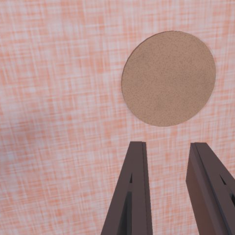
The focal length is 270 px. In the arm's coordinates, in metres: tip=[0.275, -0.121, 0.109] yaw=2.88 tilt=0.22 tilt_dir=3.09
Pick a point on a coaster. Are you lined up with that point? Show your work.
Coaster: pixel (168, 78)
Where the gripper would land: (108, 63)
Error right in the picture ≈ 0.057 m
Error up in the picture ≈ -0.016 m
Picture right, in the arm's axes = (cos(yaw), sin(yaw)) = (cos(2.88), sin(2.88)) = (-0.966, 0.259)
Picture up, in the arm's axes = (-sin(yaw), cos(yaw)) = (-0.259, -0.966)
Move = error right × picture right + error up × picture up = 0.057 × (-0.966, 0.259) + (-0.016) × (-0.259, -0.966) = (-0.051, 0.030) m
Goal = tip + move = (0.275, -0.121) + (-0.051, 0.030) = (0.224, -0.091) m
Length of the move = √((-0.051)² + 0.030²) = 0.059 m
Lined up (within 0.02 m)? 0.059 ≥ 0.02, so no
